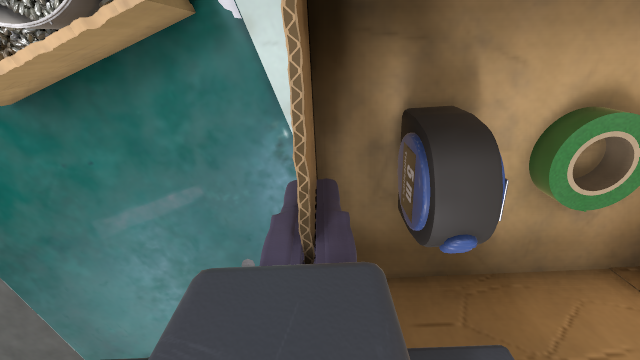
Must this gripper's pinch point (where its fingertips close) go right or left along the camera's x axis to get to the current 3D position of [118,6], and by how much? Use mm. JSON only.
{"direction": "left", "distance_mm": 120}

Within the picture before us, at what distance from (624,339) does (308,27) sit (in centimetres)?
26.0

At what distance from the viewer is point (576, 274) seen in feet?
0.760

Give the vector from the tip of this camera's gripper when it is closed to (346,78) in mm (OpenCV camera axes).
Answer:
(20, -67, 10)

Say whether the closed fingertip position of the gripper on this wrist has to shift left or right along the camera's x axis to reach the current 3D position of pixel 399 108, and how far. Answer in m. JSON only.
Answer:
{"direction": "right", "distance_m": 0.053}

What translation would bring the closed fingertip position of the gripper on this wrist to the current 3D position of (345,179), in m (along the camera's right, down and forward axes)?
(0.021, -0.008, 0.036)

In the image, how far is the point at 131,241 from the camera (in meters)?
0.359

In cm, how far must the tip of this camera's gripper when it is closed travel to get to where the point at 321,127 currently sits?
4.6

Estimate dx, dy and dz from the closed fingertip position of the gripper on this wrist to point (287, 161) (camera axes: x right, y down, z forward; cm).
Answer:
(-3.0, -2.7, 14.9)

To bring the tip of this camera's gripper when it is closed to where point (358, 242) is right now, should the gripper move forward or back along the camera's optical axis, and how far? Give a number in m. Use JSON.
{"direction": "forward", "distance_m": 0.056}

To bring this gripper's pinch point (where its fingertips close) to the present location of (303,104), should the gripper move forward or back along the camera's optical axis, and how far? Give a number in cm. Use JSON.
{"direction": "back", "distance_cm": 8.0}

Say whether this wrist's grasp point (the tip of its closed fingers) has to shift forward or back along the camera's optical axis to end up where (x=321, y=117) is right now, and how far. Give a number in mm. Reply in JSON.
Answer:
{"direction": "forward", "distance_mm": 19}

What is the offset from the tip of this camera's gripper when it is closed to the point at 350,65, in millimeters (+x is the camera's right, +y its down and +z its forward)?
(22, -73, 7)

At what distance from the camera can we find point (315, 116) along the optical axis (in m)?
0.187

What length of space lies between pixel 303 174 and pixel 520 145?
0.550ft

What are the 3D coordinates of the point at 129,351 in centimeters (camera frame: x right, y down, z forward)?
(-27.4, 24.6, 43.7)

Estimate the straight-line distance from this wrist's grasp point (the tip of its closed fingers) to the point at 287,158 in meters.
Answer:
0.154

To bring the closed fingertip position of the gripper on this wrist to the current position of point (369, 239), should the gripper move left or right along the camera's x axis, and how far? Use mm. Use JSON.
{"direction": "right", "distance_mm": 40}

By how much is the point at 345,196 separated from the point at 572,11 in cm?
16.4

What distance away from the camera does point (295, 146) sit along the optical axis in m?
0.094
